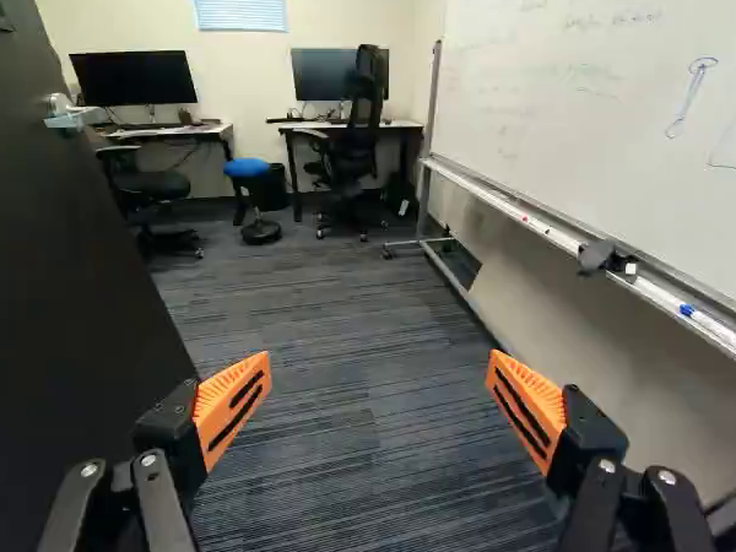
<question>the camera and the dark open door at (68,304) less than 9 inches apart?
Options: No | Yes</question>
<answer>No</answer>
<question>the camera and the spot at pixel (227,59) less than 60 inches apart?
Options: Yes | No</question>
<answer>No</answer>
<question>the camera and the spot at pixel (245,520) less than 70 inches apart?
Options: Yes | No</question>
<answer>Yes</answer>
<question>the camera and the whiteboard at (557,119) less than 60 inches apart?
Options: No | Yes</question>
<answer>Yes</answer>
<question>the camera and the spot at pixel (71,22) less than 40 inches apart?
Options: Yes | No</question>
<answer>No</answer>
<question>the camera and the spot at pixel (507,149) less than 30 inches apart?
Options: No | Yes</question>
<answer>No</answer>
